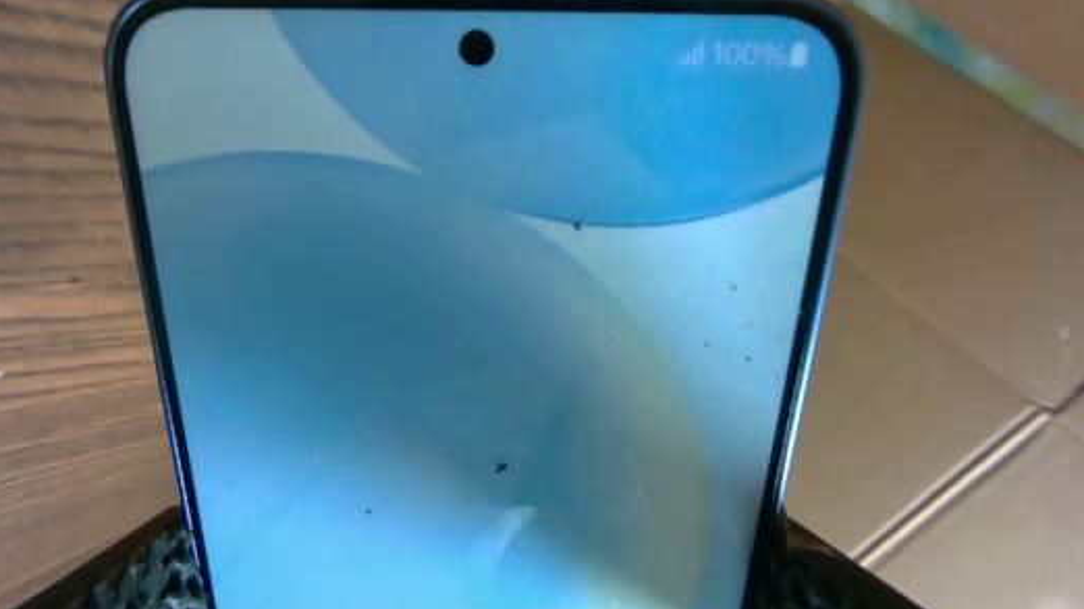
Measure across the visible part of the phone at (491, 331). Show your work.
Actual size ≈ 7.2 cm
Endpoints: (152, 331), (817, 331)
Size in pixels = 817 - 152 = 665 px
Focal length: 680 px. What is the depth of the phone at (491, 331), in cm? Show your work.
Distance from the camera = focal length × actual size / size in pixels = 680 × 7.2 / 665 = 7.4 cm
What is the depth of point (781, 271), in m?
0.069
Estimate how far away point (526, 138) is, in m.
0.065
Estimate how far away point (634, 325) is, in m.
0.072
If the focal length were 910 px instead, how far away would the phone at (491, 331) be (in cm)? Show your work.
Distance from the camera = focal length × actual size / size in pixels = 910 × 7.2 / 665 = 9.9 cm
